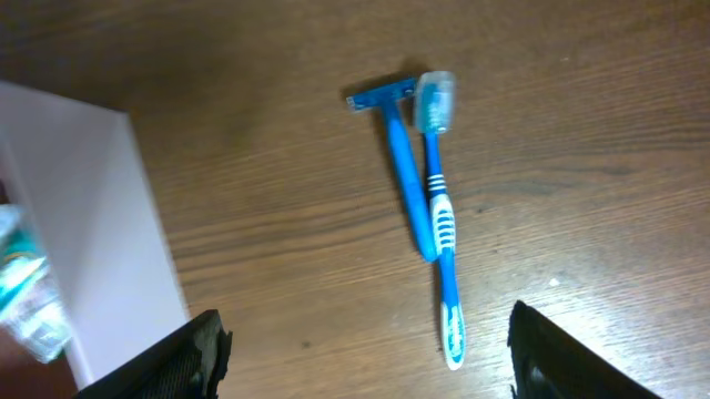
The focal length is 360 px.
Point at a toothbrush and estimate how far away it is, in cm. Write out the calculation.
Position in the image: (435, 87)
Opposite edges: (433, 72), (446, 361)
Span in pixels = √((446 - 433)² + (361 - 72)²) = 289 px
Actual span ≈ 18.8 cm
Distance from the camera = focal length × actual span / span in pixels = 360 × 18.8 / 289 = 23.4 cm
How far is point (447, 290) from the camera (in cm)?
22.9
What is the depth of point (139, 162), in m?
0.230
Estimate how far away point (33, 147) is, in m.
0.155
